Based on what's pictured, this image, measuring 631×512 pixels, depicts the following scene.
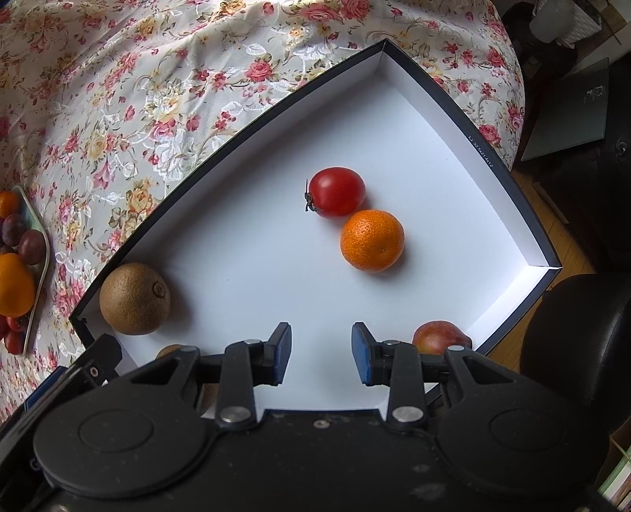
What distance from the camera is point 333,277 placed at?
8.09 inches

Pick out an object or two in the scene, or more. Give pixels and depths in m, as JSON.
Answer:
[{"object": "box", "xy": [509, 189], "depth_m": 0.176}]

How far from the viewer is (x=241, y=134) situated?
0.165 meters

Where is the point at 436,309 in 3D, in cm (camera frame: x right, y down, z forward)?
(8.4, 3.8, 20.8)

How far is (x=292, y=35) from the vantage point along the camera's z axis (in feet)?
0.652

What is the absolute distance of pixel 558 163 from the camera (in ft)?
1.540

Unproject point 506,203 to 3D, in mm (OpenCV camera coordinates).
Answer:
(137, -42, 187)

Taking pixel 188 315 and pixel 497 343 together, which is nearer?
pixel 497 343

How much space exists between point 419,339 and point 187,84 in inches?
10.80

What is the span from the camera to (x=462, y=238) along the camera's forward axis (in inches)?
8.15

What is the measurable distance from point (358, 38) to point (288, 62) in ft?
0.215

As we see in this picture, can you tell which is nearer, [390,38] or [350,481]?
[350,481]

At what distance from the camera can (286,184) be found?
0.204 meters

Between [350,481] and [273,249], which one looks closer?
[350,481]

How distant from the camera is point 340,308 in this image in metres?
0.206

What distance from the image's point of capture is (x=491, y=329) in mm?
186

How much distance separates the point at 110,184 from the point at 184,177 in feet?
0.268

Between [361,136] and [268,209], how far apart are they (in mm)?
87
